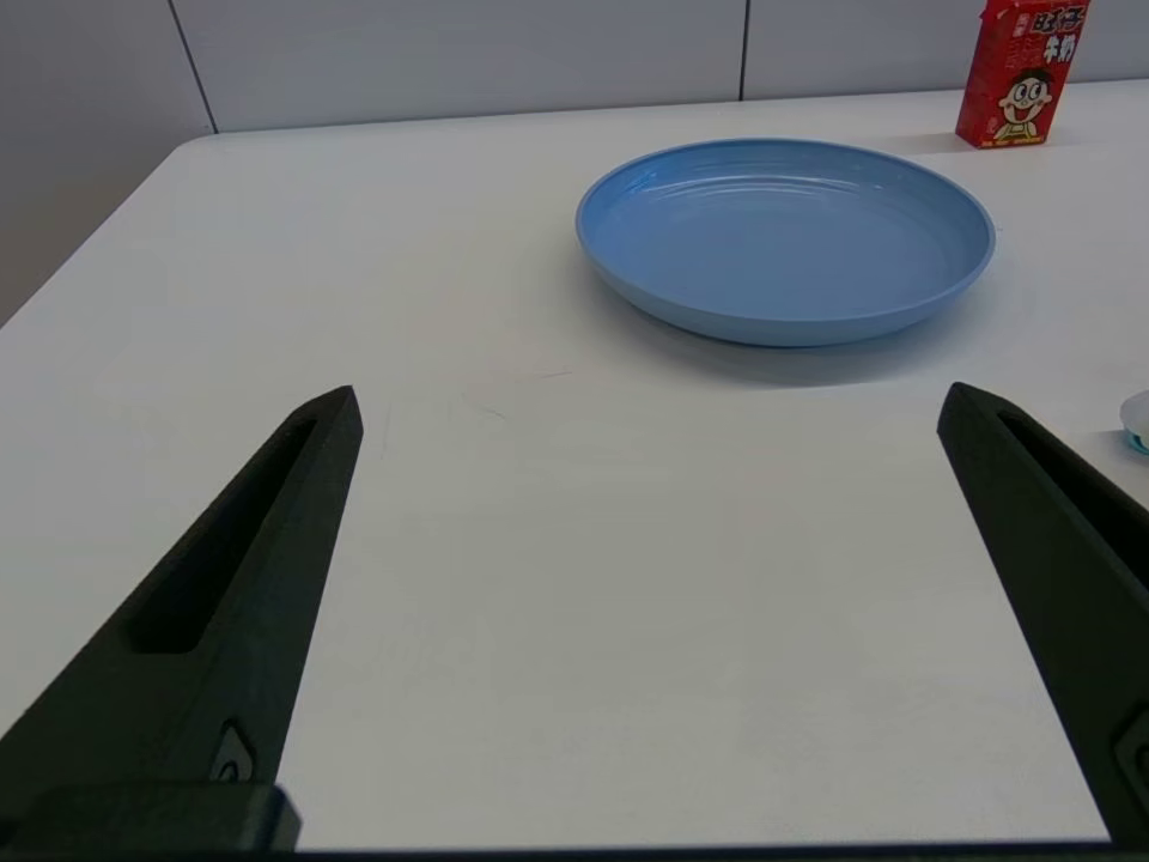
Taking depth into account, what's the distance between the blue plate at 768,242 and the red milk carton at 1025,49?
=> 22.7 cm.
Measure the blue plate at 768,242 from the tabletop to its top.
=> 2.8 cm.
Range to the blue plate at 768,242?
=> 39.9 cm.
